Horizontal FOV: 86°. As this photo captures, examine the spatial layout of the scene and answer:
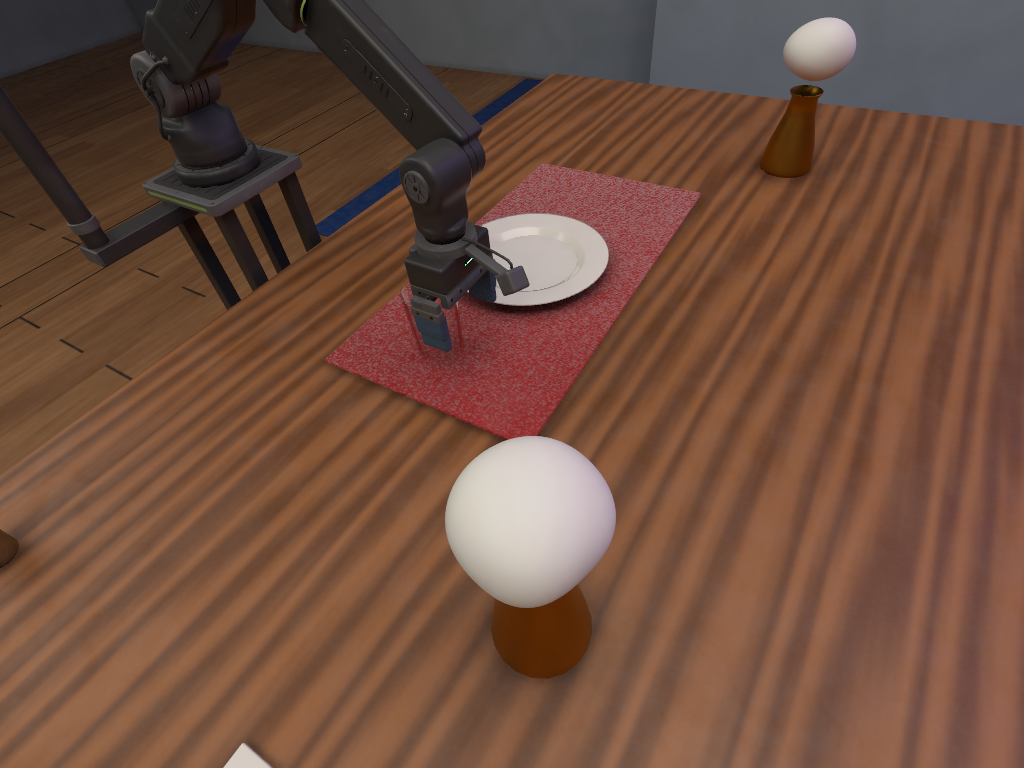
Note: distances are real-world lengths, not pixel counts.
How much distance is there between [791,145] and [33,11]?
6654mm

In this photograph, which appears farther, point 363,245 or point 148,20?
point 363,245

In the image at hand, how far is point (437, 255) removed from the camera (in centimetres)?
59.1

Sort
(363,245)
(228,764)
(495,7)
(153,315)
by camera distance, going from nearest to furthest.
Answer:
1. (228,764)
2. (363,245)
3. (153,315)
4. (495,7)

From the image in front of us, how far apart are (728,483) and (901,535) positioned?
16.7cm

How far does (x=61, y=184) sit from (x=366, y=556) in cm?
67.6

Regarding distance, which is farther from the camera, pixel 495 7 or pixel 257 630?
pixel 495 7

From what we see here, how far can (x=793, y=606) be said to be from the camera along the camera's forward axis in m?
0.511

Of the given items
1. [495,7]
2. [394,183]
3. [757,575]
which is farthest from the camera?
[495,7]

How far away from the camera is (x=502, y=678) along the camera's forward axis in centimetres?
48.9

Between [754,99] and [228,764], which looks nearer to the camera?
[228,764]

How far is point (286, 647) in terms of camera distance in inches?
20.58

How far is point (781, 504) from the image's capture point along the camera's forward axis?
583 mm

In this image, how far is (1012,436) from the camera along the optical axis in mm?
617

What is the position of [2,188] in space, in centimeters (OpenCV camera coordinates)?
(-294.6, -113.0, 315.5)

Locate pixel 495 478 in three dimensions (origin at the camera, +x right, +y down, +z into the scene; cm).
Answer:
(-1.0, 5.9, 34.2)

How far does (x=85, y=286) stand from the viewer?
237.7 centimetres

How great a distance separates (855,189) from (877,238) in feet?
0.533

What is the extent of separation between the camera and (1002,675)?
46.0 centimetres

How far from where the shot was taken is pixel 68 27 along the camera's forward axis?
5.012 m

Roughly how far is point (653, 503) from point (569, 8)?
11.870 ft

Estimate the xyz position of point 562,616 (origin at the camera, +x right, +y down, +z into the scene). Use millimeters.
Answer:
(41, 187, 439)

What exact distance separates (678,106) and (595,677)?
1289 mm
